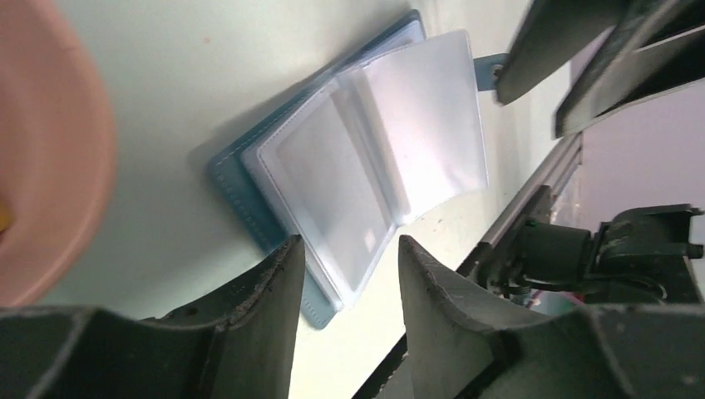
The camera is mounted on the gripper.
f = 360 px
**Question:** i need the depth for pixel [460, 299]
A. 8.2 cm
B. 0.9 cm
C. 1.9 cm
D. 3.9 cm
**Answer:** A

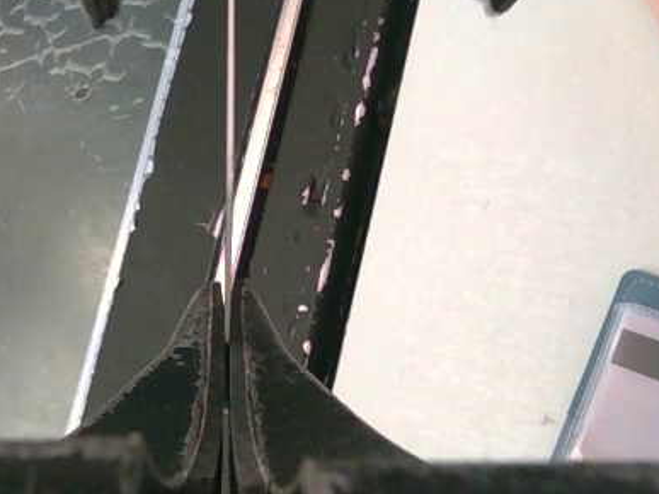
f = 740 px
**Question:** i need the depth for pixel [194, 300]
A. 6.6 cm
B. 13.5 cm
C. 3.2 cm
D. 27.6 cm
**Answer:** B

